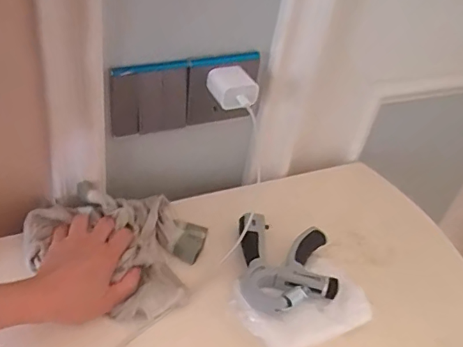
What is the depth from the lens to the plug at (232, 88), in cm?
54.6
